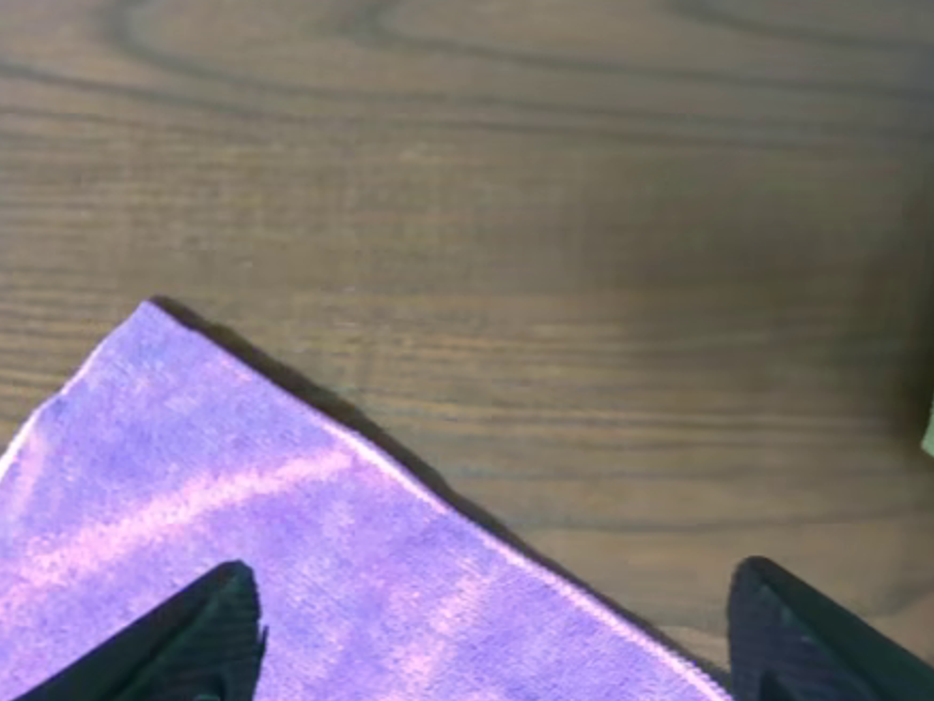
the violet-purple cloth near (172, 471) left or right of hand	Left
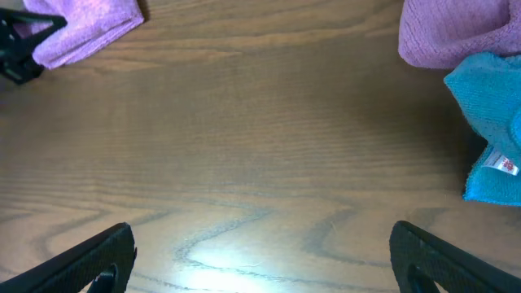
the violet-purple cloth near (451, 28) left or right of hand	Right
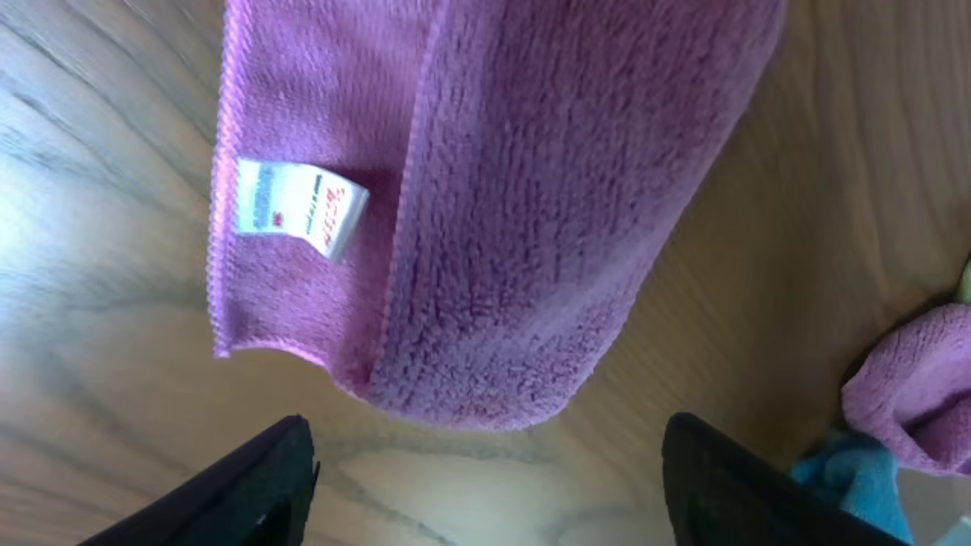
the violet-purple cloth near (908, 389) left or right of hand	Right
